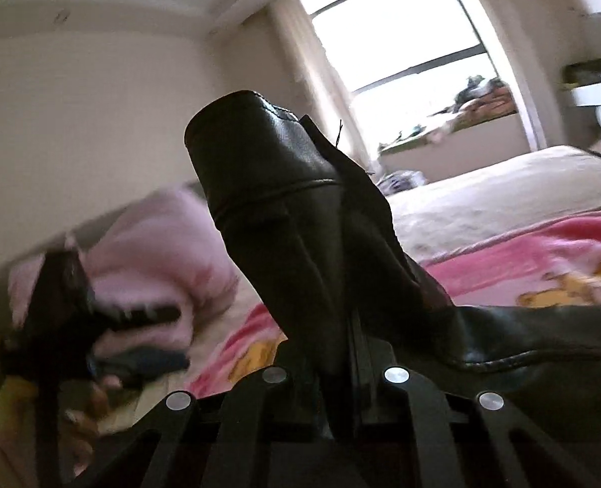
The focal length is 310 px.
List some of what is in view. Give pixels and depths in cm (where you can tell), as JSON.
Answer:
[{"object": "window sill", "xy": [441, 130]}, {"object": "jacket", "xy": [561, 335], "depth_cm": 12.9}]

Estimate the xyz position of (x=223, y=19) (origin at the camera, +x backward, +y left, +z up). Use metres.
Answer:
(-2.447, 0.850, 2.249)

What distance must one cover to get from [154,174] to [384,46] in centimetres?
262.2

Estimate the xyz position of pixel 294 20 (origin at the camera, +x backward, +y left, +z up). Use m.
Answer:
(-2.401, 0.122, 2.142)

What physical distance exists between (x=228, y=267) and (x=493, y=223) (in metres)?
0.834

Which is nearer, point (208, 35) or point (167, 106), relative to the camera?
point (167, 106)

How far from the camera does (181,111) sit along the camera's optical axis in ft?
7.597

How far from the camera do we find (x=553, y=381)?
0.113 meters

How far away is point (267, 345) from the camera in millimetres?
662

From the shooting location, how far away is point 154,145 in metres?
2.045

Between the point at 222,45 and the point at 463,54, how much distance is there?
8.539 ft

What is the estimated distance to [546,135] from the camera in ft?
5.846

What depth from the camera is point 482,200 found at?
92.1 centimetres

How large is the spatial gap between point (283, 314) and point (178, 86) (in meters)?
2.813

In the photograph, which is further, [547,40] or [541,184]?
[547,40]

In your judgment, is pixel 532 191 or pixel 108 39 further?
pixel 108 39

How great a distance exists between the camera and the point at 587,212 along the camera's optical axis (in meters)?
0.482

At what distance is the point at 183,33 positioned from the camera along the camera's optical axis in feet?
7.711
